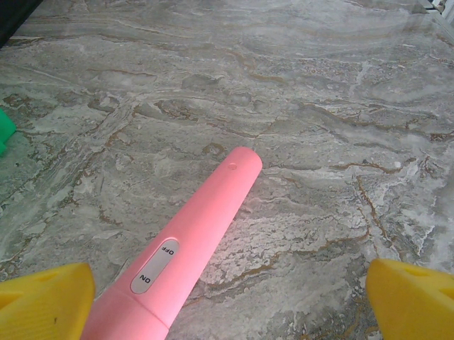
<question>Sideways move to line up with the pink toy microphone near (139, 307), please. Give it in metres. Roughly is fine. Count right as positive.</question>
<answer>-0.03</answer>
